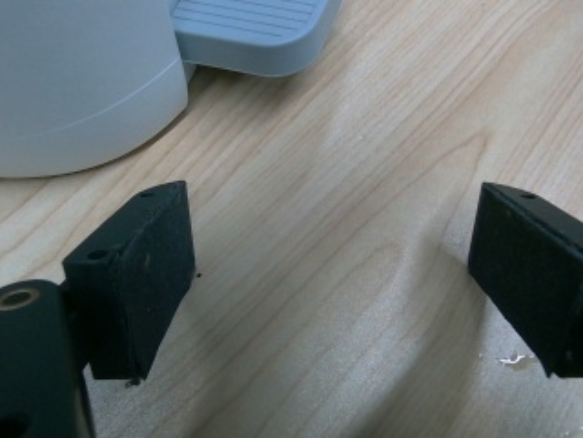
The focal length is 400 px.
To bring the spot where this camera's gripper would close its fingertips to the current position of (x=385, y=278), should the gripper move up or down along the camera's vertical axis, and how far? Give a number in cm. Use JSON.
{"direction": "down", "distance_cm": 2.0}

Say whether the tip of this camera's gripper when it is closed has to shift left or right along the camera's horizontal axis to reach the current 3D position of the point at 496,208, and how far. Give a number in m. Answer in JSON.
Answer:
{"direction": "right", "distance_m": 0.034}

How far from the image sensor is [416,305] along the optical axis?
99mm

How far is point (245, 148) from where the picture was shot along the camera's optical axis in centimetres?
11.9

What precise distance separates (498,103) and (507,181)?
3.0 centimetres

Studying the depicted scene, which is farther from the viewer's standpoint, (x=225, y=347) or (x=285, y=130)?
(x=285, y=130)

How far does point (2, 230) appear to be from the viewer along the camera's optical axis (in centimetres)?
10.8

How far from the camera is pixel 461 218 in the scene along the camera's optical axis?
0.358 ft

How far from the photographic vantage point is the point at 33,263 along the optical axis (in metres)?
0.104

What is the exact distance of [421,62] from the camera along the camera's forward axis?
0.135m

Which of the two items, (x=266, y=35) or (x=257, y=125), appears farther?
(x=257, y=125)

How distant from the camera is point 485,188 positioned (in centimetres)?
8.4

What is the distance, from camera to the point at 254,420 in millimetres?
88

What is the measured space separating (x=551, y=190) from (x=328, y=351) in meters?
0.081

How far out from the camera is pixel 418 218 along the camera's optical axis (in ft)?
0.358

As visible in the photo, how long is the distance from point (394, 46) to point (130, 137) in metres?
0.094

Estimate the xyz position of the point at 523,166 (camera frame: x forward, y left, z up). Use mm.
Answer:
(116, -70, 16)

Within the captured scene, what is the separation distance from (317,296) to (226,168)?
0.150 feet

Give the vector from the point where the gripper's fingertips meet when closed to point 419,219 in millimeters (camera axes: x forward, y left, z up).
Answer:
(2, -27, -5)

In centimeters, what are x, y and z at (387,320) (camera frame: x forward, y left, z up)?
(9.7, -2.4, -2.5)

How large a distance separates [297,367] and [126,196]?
0.066m

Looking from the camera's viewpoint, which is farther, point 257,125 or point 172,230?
point 257,125

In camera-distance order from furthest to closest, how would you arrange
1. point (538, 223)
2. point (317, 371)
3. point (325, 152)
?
1. point (325, 152)
2. point (317, 371)
3. point (538, 223)

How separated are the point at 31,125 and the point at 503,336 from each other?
0.403 ft

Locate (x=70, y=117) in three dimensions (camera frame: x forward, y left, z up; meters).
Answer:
(0.094, 0.052, 0.024)

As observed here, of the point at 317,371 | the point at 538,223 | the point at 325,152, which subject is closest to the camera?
the point at 538,223

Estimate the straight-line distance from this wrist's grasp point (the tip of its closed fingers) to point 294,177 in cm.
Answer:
1.3
